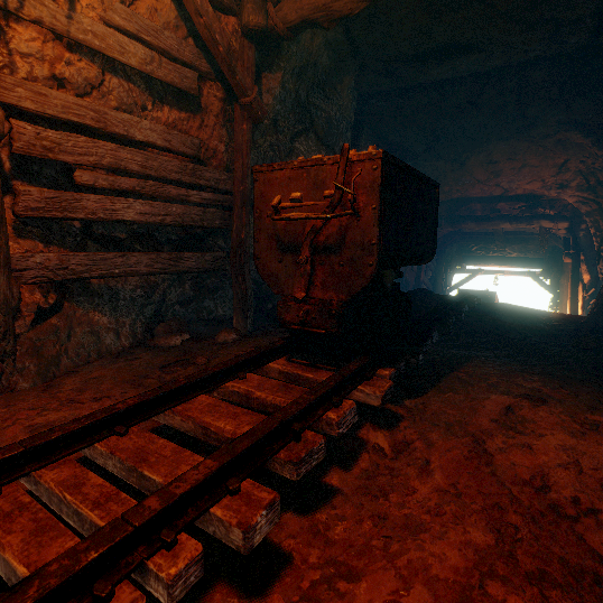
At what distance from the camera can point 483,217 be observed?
10.8 metres

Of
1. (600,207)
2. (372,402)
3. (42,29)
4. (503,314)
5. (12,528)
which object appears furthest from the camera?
(600,207)

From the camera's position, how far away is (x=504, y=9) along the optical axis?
4.64 metres

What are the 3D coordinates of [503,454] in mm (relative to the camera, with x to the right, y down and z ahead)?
(1104, 826, 1982)

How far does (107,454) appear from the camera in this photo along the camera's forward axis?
1.63 m

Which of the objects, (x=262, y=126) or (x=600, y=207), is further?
(x=600, y=207)

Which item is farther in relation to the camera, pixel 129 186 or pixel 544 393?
pixel 129 186

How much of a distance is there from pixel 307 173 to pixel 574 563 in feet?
7.60

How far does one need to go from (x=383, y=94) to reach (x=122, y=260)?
7.23m

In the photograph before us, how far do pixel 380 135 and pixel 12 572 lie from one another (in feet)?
31.5

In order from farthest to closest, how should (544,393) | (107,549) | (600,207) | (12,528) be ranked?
(600,207), (544,393), (12,528), (107,549)

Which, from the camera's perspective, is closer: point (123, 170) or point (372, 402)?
point (372, 402)

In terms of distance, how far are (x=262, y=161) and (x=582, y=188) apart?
8053 millimetres

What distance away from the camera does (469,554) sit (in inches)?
54.5

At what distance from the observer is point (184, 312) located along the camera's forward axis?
16.8ft

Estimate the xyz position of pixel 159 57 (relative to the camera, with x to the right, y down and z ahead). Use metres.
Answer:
(-1.46, -2.53, 3.59)

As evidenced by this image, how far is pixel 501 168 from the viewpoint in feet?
29.8

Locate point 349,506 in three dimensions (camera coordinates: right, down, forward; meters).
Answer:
(0.22, 0.93, 1.70)

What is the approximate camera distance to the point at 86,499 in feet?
4.33

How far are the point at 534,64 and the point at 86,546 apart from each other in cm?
905

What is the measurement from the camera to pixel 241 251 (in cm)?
456

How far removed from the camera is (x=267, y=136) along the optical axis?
5.41 metres

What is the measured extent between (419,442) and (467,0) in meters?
5.65
